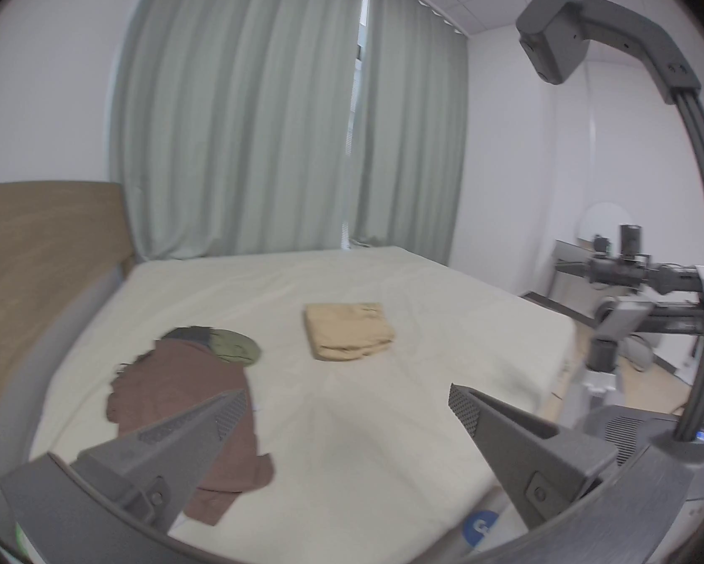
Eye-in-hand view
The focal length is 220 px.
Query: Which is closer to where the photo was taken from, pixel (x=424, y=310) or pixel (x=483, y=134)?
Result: In the comparison between pixel (x=424, y=310) and pixel (x=483, y=134), the closer to the camera is pixel (x=424, y=310).
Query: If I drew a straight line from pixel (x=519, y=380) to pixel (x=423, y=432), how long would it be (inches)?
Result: The distance from pixel (x=519, y=380) to pixel (x=423, y=432) is 14 inches.
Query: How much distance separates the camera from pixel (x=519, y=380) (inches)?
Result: In camera coordinates, pixel (x=519, y=380) has a depth of 19 inches.
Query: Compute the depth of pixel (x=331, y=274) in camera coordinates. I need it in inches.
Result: The picture puts pixel (x=331, y=274) at a depth of 44 inches.
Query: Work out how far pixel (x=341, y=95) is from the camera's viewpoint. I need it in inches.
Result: Along the camera's viewing axis, pixel (x=341, y=95) is 48 inches out.
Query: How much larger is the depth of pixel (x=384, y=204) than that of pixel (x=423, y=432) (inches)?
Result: The front-to-back separation from pixel (x=423, y=432) back to pixel (x=384, y=204) is 54 inches.
